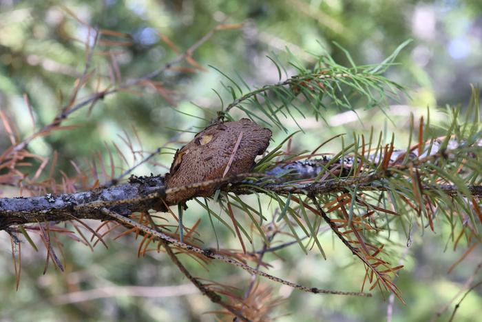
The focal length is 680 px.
I'm checking: the thin twig at (222, 257) further than 17 centimeters from the camera?
Yes.
I'm checking: the surface at (331, 79) further than 64 centimeters from the camera?
No.
I'm checking: the surface at (138, 183) further than 90 centimeters from the camera?
No.
I'm checking: the surface at (180, 176) further than 57 centimeters from the camera?
No.
I'm checking: the surface at (199, 166) further than 26 centimeters from the camera?
Yes.
So how far is the surface at (180, 176) from the thin twig at (222, 257) in centimeters?
It comes to 5.0 centimeters.
